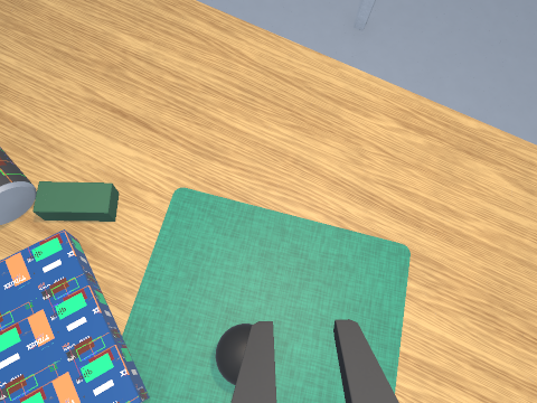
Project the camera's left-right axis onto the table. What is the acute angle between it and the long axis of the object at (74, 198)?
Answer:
1 deg.
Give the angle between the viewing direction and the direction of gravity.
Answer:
22 deg.
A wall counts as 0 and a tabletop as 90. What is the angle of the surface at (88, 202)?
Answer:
90 deg.
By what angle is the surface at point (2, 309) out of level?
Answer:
0 deg.
